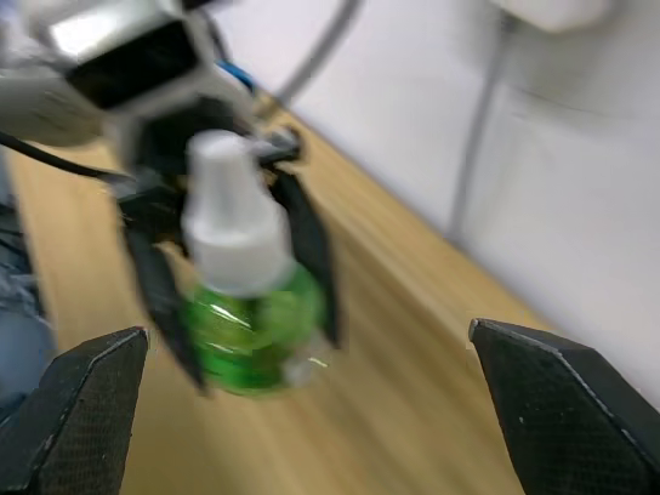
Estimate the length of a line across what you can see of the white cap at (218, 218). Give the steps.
Actual span ≈ 2.6 cm
Endpoints: (185, 231), (272, 199)
Apparent span = √((272 − 185)² + (231 − 199)²) = 93 px
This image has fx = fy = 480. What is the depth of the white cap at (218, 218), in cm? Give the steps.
Distance = focal length × actual span ÷ apparent span = 480 × 2.6 ÷ 93 = 13.4 cm
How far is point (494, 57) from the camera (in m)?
0.280
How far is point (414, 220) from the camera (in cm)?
37.4
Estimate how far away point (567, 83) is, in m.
0.250
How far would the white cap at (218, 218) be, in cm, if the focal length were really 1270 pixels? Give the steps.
Distance = focal length × actual span ÷ apparent span = 1270 × 2.6 ÷ 93 = 35.5 cm
